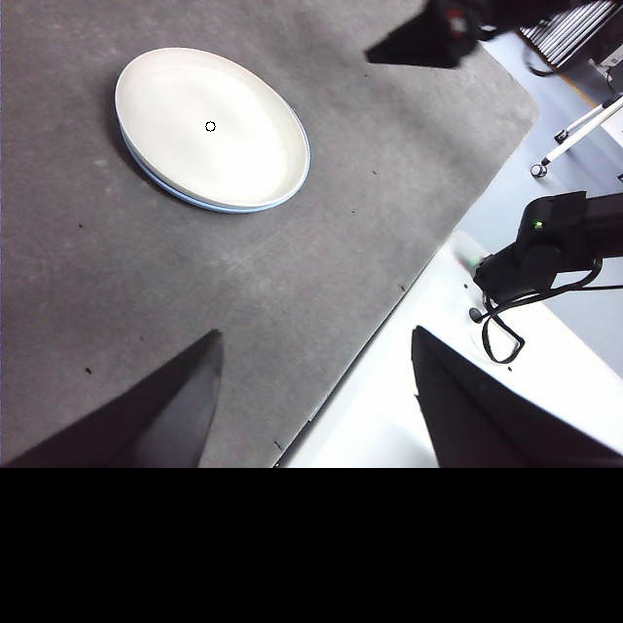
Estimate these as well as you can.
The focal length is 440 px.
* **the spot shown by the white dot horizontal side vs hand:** left
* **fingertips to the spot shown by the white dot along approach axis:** 39.6 cm
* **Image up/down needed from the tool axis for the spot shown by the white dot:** up
